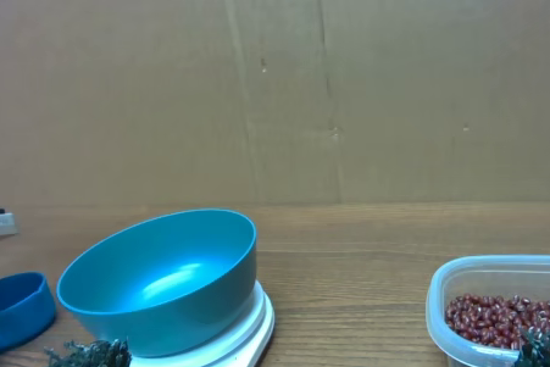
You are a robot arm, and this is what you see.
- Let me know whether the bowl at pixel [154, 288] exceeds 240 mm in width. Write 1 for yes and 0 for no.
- 0
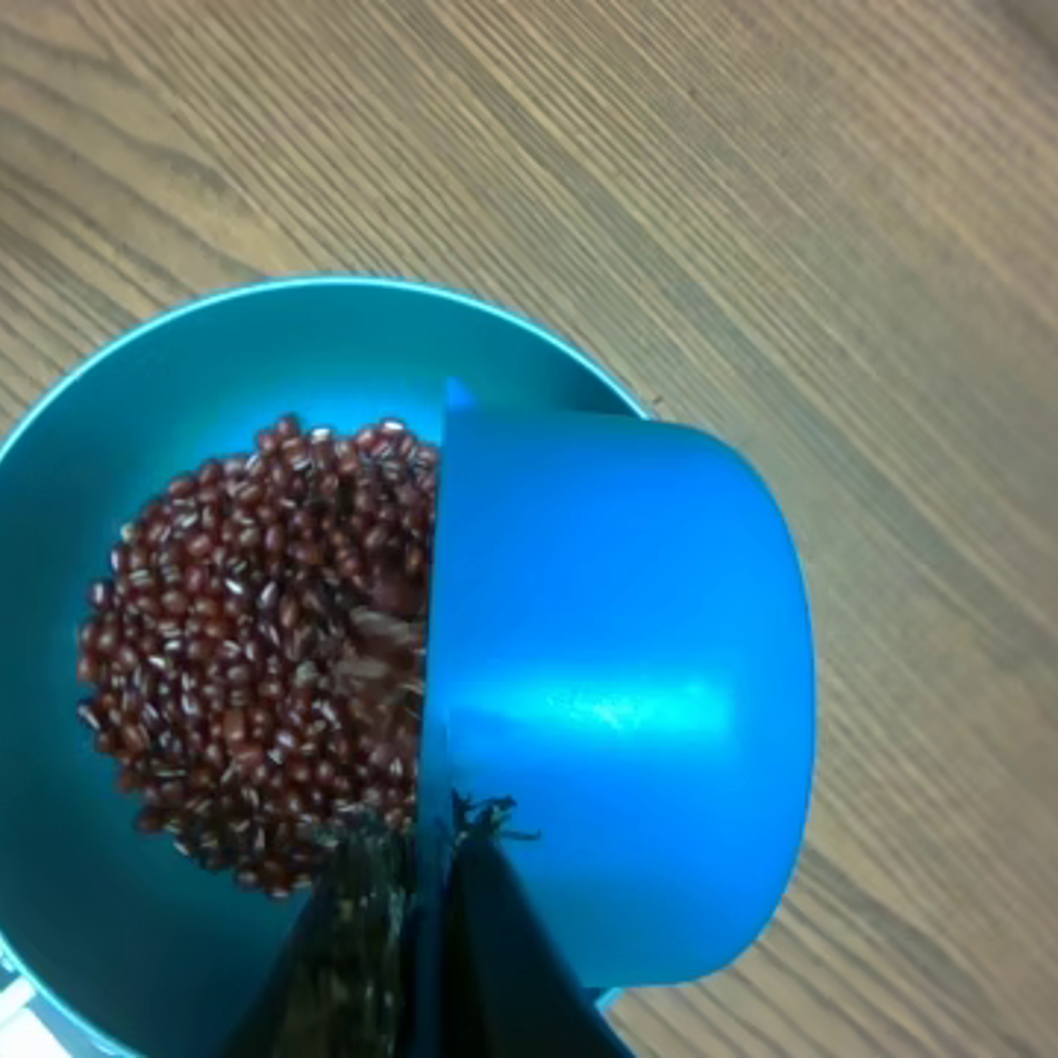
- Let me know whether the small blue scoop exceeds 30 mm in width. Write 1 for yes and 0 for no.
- 1
